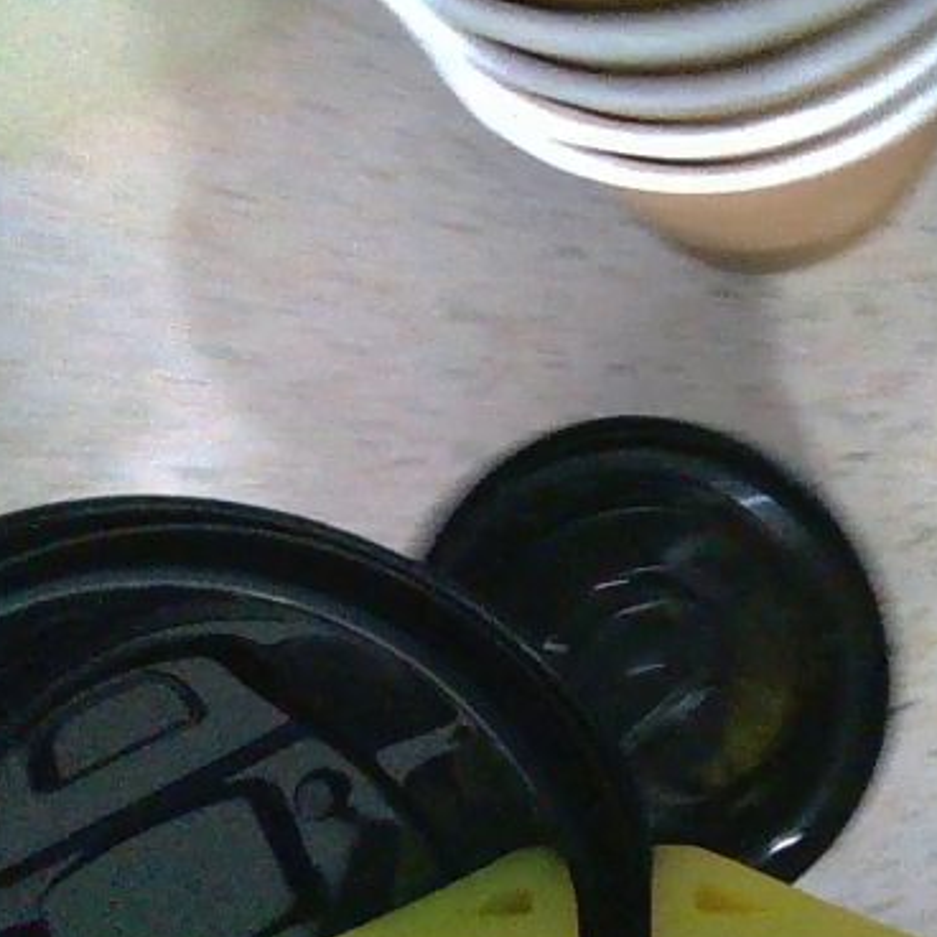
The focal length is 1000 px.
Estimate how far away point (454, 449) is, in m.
0.228
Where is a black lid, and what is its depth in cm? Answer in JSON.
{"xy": [696, 597], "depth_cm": 18.8}
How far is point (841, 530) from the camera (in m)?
0.167
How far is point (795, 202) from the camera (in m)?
0.138
